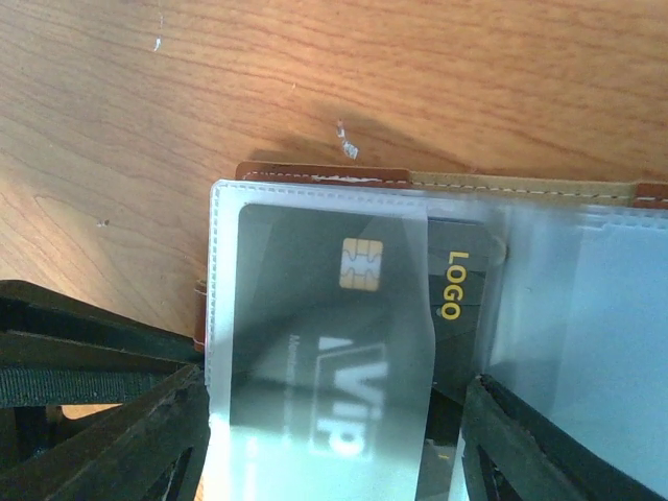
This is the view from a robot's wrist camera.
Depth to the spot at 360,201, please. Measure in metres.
Somewhere near 0.094 m.

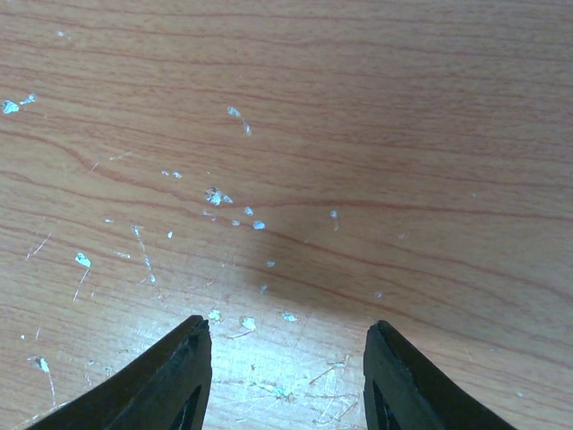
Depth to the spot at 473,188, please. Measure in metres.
Somewhere near 0.101 m.

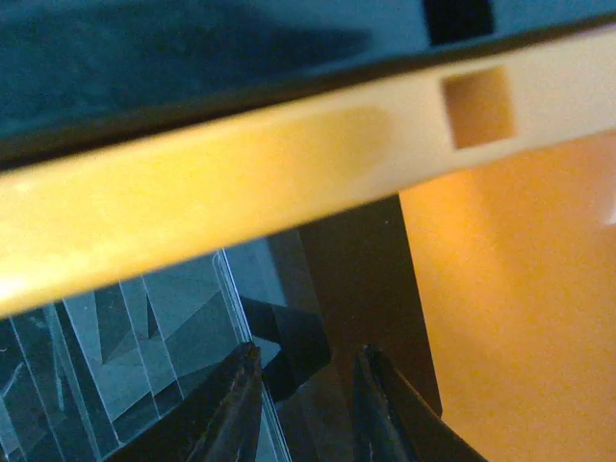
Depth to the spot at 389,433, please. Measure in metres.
Somewhere near 0.059 m.

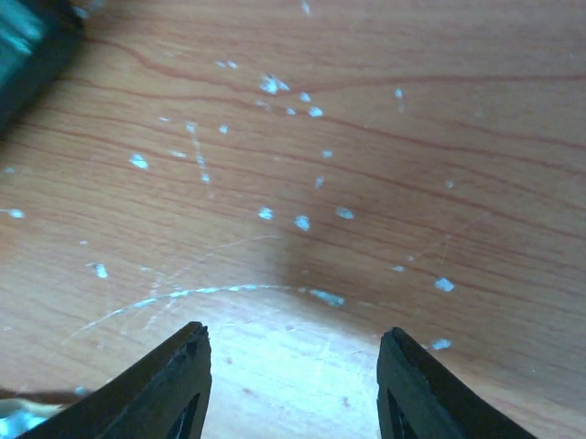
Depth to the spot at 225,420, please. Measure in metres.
Somewhere near 0.129 m.

